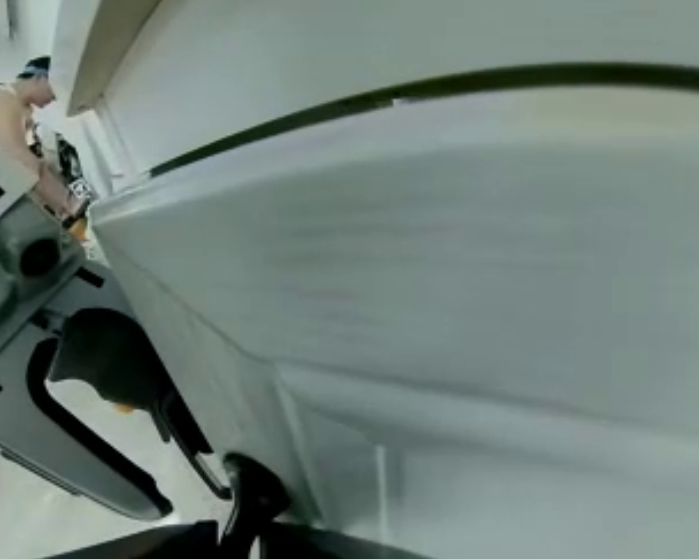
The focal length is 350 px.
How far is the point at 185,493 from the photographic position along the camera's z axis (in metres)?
0.66

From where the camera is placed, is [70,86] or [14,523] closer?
[70,86]

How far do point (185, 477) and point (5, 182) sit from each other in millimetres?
853

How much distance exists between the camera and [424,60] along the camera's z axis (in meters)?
0.11

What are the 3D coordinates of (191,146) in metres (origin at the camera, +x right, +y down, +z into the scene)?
(-0.103, -0.098, 0.225)

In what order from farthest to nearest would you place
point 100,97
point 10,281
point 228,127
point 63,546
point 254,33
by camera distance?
point 63,546 > point 100,97 > point 228,127 > point 254,33 > point 10,281

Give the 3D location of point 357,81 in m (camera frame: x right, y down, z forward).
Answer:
(0.006, -0.071, 0.126)

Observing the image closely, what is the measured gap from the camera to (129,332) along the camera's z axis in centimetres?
13.7

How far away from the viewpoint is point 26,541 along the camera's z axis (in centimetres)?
48.2

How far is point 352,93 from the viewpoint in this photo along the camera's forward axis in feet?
0.43

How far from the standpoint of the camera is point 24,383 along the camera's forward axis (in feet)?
0.29

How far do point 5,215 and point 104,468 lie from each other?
0.356ft

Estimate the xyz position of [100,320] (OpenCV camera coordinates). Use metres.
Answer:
(-0.110, 0.015, 0.128)

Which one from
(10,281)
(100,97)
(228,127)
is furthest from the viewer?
(100,97)

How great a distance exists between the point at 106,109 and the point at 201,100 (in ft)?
0.67

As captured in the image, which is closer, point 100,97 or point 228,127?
point 228,127

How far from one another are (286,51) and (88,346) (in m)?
0.16

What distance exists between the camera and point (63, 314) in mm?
114

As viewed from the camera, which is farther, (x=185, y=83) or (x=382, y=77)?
(x=185, y=83)

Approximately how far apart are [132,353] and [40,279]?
0.06 metres

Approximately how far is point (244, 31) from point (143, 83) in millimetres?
140

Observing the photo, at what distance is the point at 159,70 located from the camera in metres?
0.20

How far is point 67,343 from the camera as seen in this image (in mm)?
124
